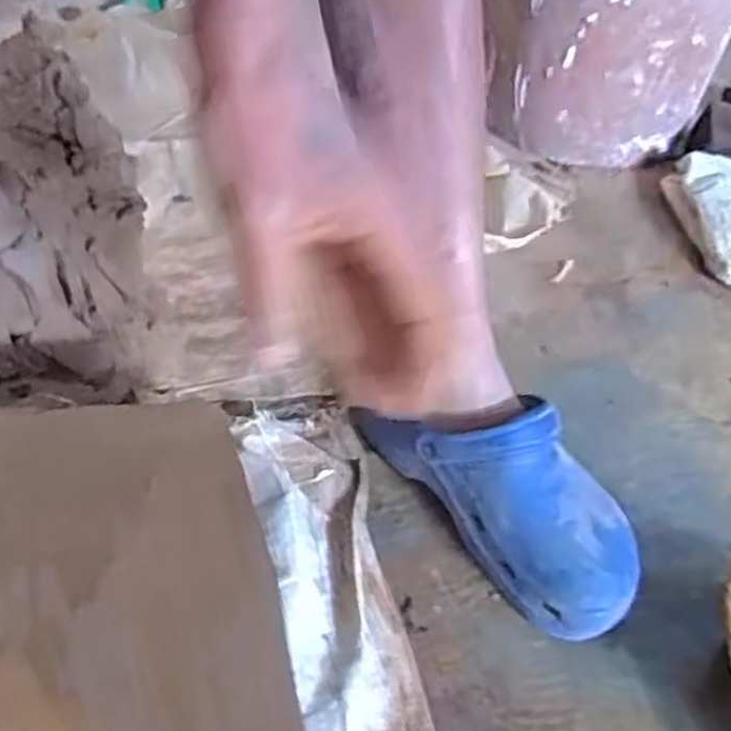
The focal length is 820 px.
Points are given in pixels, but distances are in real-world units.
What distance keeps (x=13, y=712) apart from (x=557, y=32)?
3.074 feet

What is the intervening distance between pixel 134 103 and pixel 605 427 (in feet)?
2.28

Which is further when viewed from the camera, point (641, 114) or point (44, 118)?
point (641, 114)

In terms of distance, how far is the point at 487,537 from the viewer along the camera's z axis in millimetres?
589

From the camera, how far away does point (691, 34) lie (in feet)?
3.35

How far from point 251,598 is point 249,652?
1.24 inches

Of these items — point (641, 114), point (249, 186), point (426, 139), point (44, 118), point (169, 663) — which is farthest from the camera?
point (641, 114)

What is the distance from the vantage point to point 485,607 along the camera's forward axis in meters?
0.58

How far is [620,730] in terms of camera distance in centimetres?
52.7

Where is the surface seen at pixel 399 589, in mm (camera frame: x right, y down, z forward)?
(22, 162, 579)

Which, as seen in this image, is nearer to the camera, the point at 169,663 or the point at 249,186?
the point at 249,186

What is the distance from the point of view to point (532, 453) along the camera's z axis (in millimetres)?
596

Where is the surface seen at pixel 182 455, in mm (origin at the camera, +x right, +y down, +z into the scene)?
(-110, 55, 477)

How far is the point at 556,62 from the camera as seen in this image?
1030mm

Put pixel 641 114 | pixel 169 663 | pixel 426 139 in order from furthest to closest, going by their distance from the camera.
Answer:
pixel 641 114 > pixel 426 139 > pixel 169 663

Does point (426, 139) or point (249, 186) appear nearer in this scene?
point (249, 186)

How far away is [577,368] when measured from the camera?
805mm

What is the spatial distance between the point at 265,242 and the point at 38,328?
40.4 centimetres

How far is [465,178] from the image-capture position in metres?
0.56

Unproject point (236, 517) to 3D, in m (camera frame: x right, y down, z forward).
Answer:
(-0.075, 0.088, 0.456)

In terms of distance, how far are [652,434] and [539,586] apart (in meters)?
0.23

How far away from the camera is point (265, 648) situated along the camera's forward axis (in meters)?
0.40

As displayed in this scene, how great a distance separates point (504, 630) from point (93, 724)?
31.3 cm
